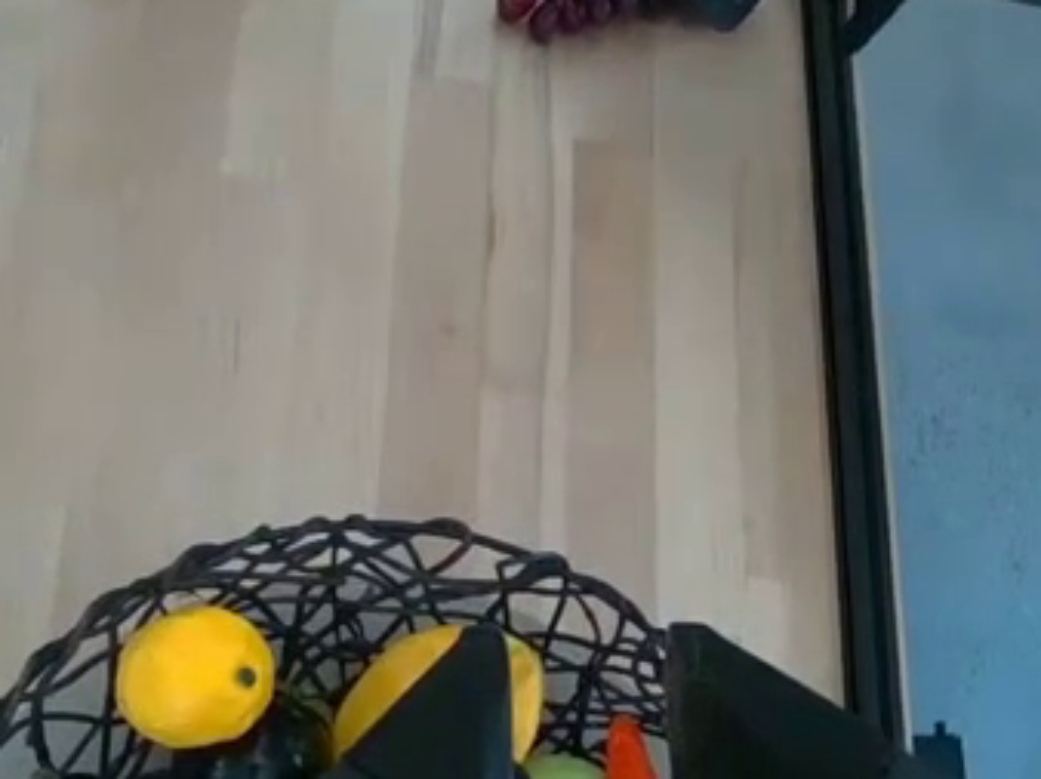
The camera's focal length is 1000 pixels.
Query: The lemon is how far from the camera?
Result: about 13.4 inches
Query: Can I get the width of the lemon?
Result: about 2.2 inches
